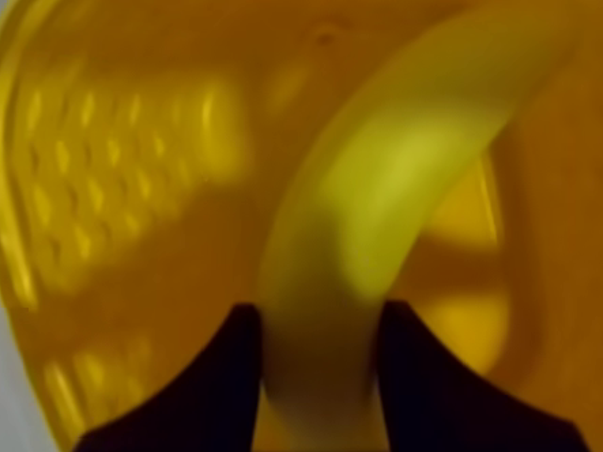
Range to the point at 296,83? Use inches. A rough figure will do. 8 inches
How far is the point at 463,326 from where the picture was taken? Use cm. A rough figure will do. 21 centimetres
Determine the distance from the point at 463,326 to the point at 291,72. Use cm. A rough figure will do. 12 centimetres
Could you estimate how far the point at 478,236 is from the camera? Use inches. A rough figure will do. 8 inches
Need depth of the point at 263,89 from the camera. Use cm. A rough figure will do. 19 centimetres
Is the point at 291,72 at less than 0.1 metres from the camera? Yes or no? no
